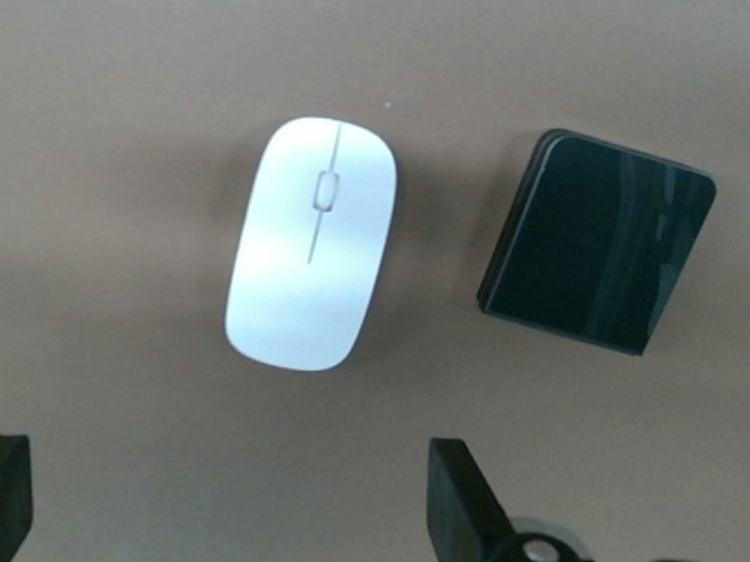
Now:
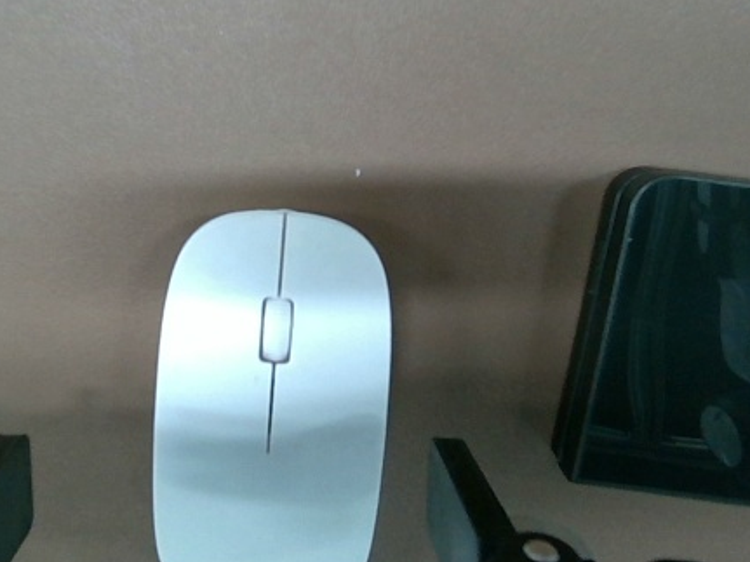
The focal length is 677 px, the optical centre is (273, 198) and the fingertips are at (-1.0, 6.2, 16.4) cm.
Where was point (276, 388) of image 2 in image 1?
[320, 225]
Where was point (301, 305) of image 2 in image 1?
[344, 179]
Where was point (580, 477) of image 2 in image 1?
[490, 309]
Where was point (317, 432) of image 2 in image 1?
[340, 255]
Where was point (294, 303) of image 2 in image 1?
[340, 177]
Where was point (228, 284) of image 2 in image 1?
[300, 160]
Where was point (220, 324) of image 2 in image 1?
[292, 183]
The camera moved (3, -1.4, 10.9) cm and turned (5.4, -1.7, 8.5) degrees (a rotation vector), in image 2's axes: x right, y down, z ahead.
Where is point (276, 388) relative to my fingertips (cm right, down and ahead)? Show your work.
Same point in image 1: (320, 225)
Lens distortion: small
Corrected for the turn = (320, 225) rotated by (-5.4, 1.7, -8.5) degrees = (349, 280)
Disparity in y = 280 − 388 = -108 px
Pixels from centre = 280 − 198 = 82 px
Depth = (focal length × move down − pixels from centre × move ahead) / disparity = (677 × (-1.4) − 82 × 10.9) / (-108) = (-947.8 − 893.8) / (-108) = -1841.6 / (-108) = 17.1 cm
Right of the camera = (x − centre x) × depth / focal length = (276 − 273) × 17.1 / 677 = 0.1 cm
Down from the camera = (y − centre y) × depth / focal length = (388 − 198) × 17.1 / 677 = 4.8 cm
From the fingertips = (right, down, depth) − fingertips = (0.1, 4.8, 17.1) − (-1.0, 6.2, 16.4) = (1.1, -1.4, 0.7) cm
Is that point where the fingertips would close? maybe
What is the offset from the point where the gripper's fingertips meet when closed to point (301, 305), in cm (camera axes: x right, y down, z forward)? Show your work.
Same point in image 1: (344, 179)
Lens distortion: small
Corrected for the turn = (344, 179) rotated by (-5.4, 1.7, -8.5) degrees = (366, 231)
Disparity in y = 231 − 305 = -74 px
Pixels from centre = 231 − 198 = 33 px
Depth = (focal length × move down − pixels from centre × move ahead) / disparity = (677 × (-1.4) − 33 × 10.9) / (-74) = (-947.8 − 359.7) / (-74) = -1307.5 / (-74) = 17.7 cm
Right of the camera = (x − centre x) × depth / focal length = (301 − 273) × 17.7 / 677 = 0.7 cm
Down from the camera = (y − centre y) × depth / focal length = (305 − 198) × 17.7 / 677 = 2.8 cm
From the fingertips = (right, down, depth) − fingertips = (0.7, 2.8, 17.7) − (-1.0, 6.2, 16.4) = (1.7, -3.4, 1.3) cm
Is that point where the fingertips would close? no
